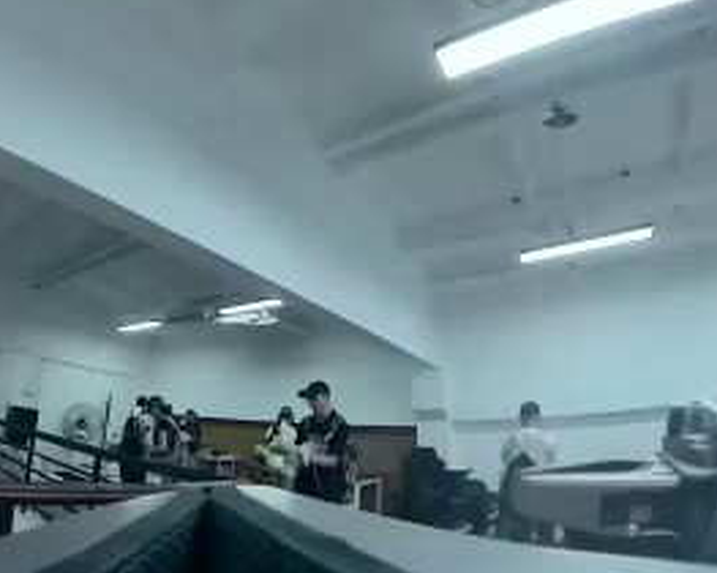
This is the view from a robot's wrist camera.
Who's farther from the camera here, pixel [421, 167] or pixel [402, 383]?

Pixel [402, 383] sits farther back.

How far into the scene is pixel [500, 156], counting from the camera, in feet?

Its depth is about 12.0 ft.

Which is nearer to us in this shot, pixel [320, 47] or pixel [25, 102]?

Pixel [25, 102] sits closer.

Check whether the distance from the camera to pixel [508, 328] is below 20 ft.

yes

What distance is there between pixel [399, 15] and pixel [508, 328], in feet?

I get 12.4 ft.

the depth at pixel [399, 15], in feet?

Pixel [399, 15] sits about 7.9 ft away.

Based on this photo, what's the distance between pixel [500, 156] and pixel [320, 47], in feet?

The distance is about 6.1 ft.

